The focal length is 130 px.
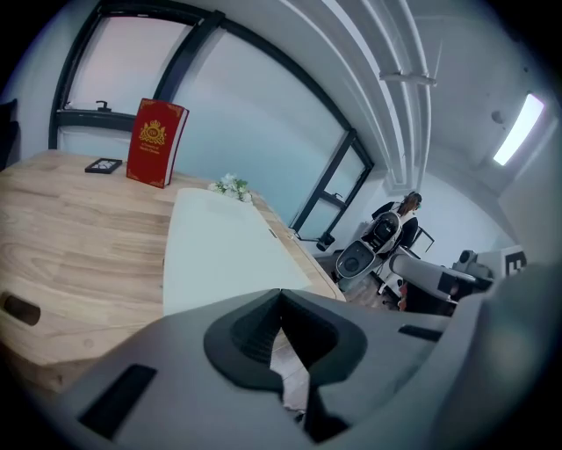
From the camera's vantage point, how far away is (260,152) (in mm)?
1040

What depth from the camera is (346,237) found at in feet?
7.780

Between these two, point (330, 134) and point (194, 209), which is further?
point (330, 134)

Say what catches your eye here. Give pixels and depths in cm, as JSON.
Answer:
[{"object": "laptop", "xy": [219, 250], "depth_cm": 20.0}]

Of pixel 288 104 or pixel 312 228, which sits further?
pixel 312 228

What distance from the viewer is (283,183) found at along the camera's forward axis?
1343 millimetres

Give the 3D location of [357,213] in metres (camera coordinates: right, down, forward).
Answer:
(1.334, -0.203, 2.072)

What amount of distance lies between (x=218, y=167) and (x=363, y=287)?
2.602 meters

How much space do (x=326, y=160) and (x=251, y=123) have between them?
3.148ft

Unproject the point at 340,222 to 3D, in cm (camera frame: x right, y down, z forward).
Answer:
(109.9, -4.0, 228.3)

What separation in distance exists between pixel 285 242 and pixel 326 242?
6.162ft

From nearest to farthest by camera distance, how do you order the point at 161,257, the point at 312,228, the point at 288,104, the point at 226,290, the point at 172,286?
1. the point at 172,286
2. the point at 226,290
3. the point at 161,257
4. the point at 288,104
5. the point at 312,228

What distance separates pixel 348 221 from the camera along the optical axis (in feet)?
7.182

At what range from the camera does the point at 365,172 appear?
75.40 inches

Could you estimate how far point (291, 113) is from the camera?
0.940 meters

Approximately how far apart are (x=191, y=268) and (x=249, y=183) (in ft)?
3.678

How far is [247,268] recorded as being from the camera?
198 millimetres

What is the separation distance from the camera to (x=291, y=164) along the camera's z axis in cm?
125.7
